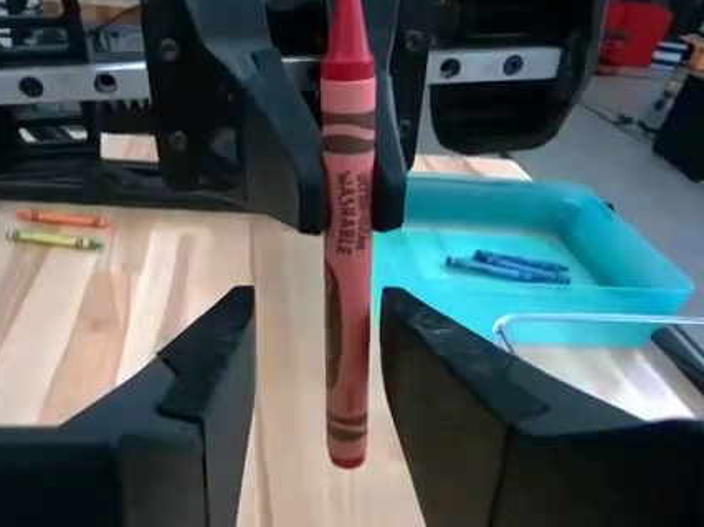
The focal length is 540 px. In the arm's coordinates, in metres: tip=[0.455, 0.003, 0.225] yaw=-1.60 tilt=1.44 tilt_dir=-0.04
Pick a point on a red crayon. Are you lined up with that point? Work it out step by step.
Red crayon: pixel (344, 230)
Going straight down, the gripper lands at: (327, 317)
Error right in the picture ≈ -0.001 m
Error up in the picture ≈ -0.005 m, ignoring height (the point only appears above the landing spot because of the viewpoint)
Picture right, in the arm's axes = (cos(yaw), sin(yaw)) = (cos(-1.60), sin(-1.60)) = (-0.029, -1.000)
Picture up, in the arm's axes = (-sin(yaw), cos(yaw)) = (1.000, -0.029)
Move = error right * picture right + error up * picture up = -0.001 * (-0.029, -1.000) + (-0.005) * (1.000, -0.029) = (-0.005, 0.001) m
New position = tip + move = (0.455, 0.003) + (-0.005, 0.001) = (0.450, 0.004) m
Distance to move = sqrt((-0.005)^2 + 0.001^2) = 0.005 m
Lined up (within 0.02 m)? 0.005 < 0.02, so yes
